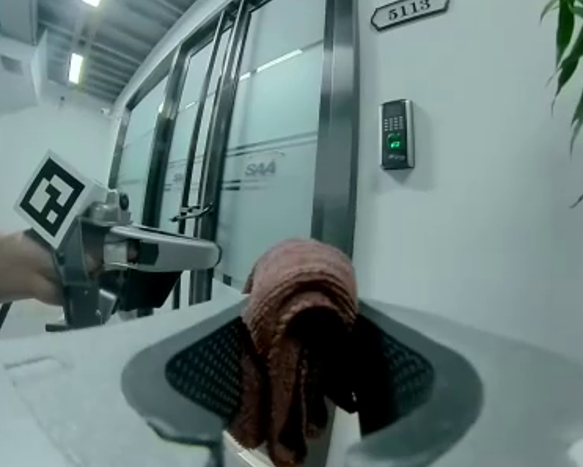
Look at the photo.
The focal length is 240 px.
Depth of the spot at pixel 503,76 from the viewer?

36.6 cm

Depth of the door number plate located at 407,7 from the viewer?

48.8 cm

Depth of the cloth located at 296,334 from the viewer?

8.1 cm

